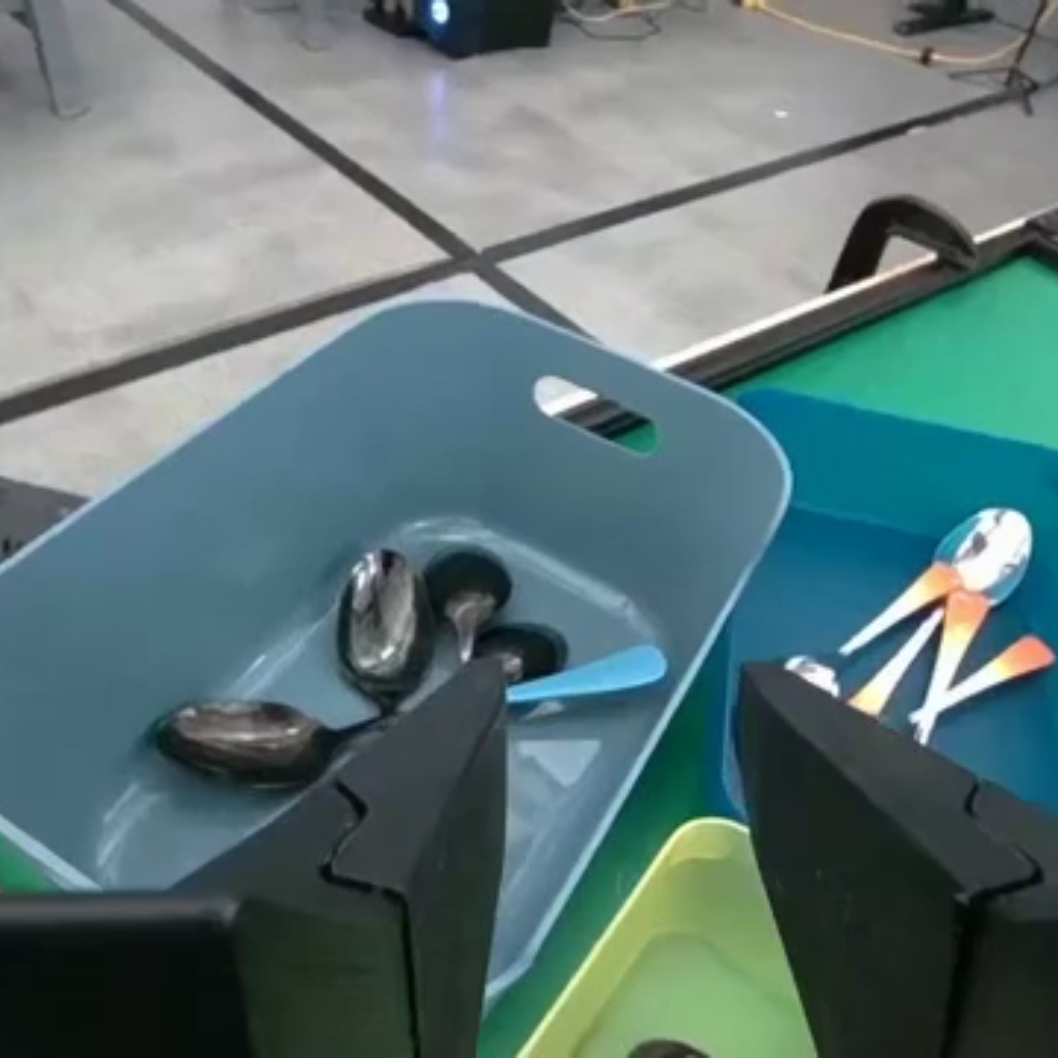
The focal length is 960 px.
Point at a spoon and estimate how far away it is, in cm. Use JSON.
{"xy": [386, 618], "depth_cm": 39.8}
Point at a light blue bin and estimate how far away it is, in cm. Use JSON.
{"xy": [392, 451], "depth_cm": 41.5}
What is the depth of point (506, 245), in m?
2.237
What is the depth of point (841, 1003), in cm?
7.9
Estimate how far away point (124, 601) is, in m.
0.314
